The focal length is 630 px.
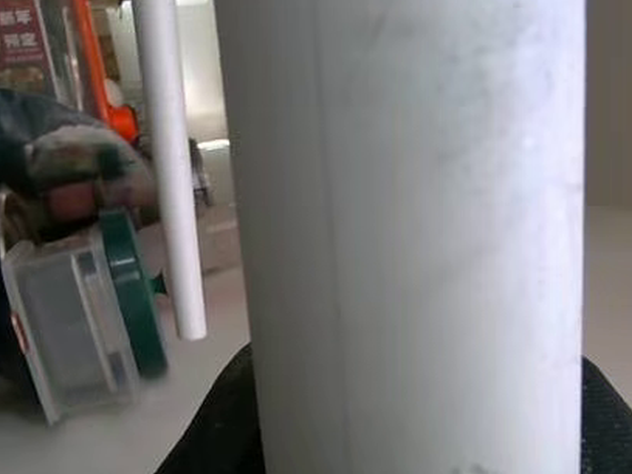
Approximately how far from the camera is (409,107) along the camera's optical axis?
53 millimetres

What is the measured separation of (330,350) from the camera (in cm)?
5.5

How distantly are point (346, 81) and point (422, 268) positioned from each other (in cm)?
1.7

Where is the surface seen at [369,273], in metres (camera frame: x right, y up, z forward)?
(0.005, -0.003, 0.053)

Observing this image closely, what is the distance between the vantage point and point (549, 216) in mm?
55

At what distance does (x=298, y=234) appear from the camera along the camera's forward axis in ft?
0.19

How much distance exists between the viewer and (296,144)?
0.186 ft

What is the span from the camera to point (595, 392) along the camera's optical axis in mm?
66

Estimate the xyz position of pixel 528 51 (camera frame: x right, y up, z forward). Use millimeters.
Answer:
(18, 16, 54)

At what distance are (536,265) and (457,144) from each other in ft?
0.04

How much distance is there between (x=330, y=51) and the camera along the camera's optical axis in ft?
0.18

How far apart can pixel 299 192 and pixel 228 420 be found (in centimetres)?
2.7

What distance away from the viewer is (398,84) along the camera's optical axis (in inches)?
2.08

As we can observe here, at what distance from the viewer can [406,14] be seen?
53 millimetres

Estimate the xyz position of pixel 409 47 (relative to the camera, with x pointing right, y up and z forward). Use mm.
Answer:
(8, 16, 53)
